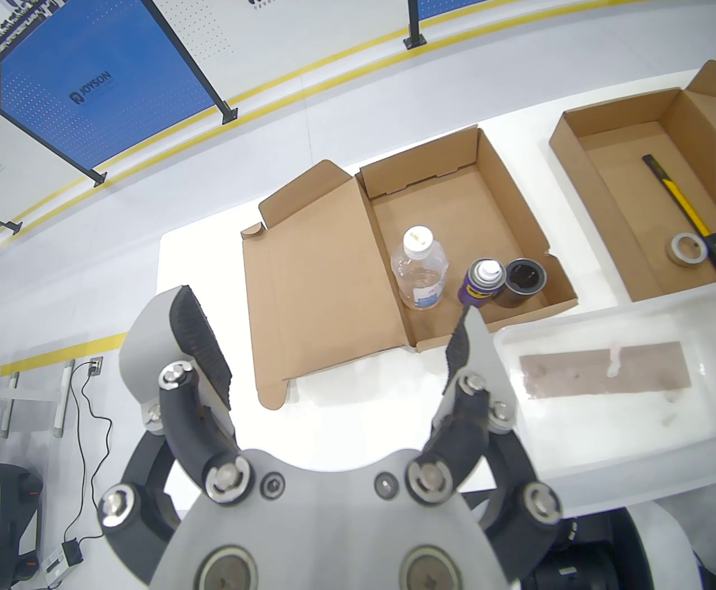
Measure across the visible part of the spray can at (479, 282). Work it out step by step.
Physical size ≈ 4.4 cm
Edges: (465, 276), (499, 291)
Apparent size = sqrt((499 - 465)^2 + (291 - 276)^2) = 37 px
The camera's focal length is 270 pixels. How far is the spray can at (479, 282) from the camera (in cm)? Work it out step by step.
Distance from the camera = focal length * physical size / apparent size = 270 * 4.4 / 37 = 32.1 cm
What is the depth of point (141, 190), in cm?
212.4
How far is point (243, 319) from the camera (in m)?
0.520
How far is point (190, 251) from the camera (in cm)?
61.2
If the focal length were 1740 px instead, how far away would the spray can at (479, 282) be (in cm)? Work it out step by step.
Distance from the camera = focal length * physical size / apparent size = 1740 * 4.4 / 37 = 206.9 cm
